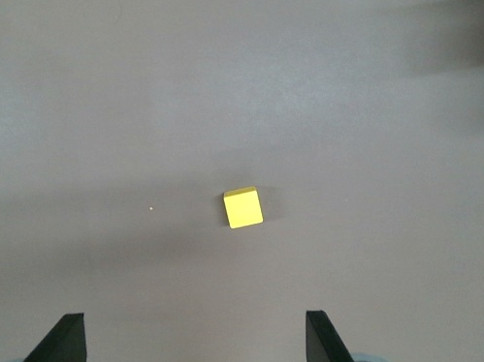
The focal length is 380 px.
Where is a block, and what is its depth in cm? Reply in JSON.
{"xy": [242, 205], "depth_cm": 55.8}
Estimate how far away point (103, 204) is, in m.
0.610
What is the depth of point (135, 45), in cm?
57.1
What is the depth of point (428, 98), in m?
0.566
